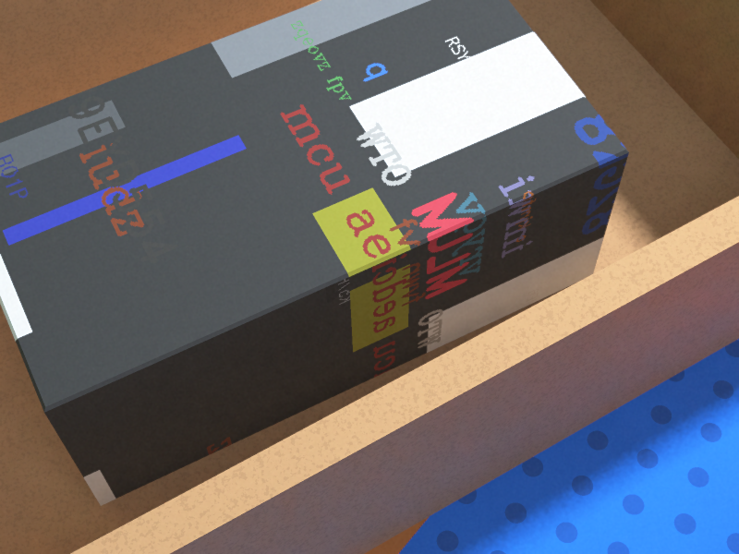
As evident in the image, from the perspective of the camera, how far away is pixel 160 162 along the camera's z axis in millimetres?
312

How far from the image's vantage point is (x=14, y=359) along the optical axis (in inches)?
14.00

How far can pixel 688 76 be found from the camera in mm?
396

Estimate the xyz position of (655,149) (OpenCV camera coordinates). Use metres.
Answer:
(0.097, -0.043, 0.394)

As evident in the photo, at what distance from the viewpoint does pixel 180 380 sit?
295 millimetres

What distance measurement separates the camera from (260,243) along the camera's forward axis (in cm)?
29.9

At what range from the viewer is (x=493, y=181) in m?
0.31

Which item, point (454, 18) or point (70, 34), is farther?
point (70, 34)

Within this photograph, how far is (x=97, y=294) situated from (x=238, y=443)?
7.3 cm

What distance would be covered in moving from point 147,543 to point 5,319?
13.7 cm

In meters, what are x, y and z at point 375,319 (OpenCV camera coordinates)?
(0.002, 0.012, 0.320)

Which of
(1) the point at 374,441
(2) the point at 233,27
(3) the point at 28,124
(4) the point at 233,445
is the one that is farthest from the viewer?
(2) the point at 233,27

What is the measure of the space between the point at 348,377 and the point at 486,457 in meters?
0.05

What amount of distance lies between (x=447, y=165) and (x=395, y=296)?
3.8 centimetres

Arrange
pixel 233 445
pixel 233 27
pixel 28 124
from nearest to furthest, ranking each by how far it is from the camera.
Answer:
pixel 28 124 < pixel 233 445 < pixel 233 27

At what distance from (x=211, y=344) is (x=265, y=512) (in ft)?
0.16

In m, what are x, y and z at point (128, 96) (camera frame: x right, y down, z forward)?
(-0.067, -0.050, 0.324)

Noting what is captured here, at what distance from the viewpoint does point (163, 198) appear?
12.05 inches

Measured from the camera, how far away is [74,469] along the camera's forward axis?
0.34 metres

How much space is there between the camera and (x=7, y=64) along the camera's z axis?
0.38 meters

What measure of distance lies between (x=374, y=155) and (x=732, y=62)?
133 millimetres

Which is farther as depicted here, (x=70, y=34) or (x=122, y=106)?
(x=70, y=34)

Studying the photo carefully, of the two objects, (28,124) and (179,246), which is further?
(28,124)
